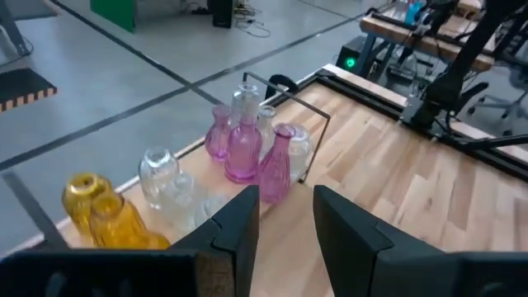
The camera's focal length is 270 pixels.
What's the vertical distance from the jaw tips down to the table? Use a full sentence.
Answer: The fingertips are 34.7 cm off the table.
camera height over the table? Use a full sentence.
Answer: The lens's height over the table is 43.2 cm.
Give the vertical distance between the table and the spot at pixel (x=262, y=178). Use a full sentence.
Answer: Relative to the table, the height of the spot at pixel (x=262, y=178) is 8.8 cm.
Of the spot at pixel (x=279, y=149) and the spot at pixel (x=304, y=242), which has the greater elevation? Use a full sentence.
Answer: Of the spot at pixel (x=279, y=149) and the spot at pixel (x=304, y=242), the spot at pixel (x=279, y=149) is higher.
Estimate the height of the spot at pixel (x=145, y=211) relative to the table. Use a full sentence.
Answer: The spot at pixel (x=145, y=211) is 4.5 cm above the table.
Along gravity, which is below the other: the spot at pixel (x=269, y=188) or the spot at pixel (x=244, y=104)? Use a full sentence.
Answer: The one that's lower is the spot at pixel (x=269, y=188).
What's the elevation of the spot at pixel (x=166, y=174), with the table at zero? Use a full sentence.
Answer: The spot at pixel (x=166, y=174) is 12.2 cm above the table.
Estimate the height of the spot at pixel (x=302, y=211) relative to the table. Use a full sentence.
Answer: Relative to the table, the height of the spot at pixel (x=302, y=211) is 0.0 cm.
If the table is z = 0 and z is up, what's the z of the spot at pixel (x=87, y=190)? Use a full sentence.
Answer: The spot at pixel (x=87, y=190) is 13.8 cm above the table.
